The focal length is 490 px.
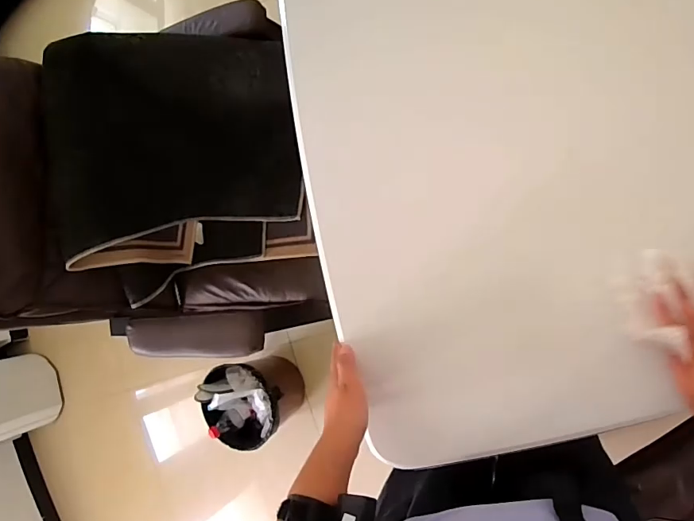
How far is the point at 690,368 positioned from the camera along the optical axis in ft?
1.396

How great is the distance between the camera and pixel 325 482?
43.2cm

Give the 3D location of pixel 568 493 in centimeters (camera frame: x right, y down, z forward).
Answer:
(21.7, 23.7, 41.6)

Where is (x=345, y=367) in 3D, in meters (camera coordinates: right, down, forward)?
(-0.003, 0.112, 0.509)

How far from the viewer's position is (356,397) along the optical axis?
482mm

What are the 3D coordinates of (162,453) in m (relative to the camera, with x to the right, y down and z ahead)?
(-1.922, 1.789, 4.321)

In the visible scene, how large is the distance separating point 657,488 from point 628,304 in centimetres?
53.2

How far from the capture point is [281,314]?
36.69 inches

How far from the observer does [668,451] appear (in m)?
0.734

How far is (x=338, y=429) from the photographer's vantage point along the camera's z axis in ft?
1.517

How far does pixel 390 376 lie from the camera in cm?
59.9

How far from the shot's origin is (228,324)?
75.4 cm

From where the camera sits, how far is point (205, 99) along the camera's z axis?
0.829 m
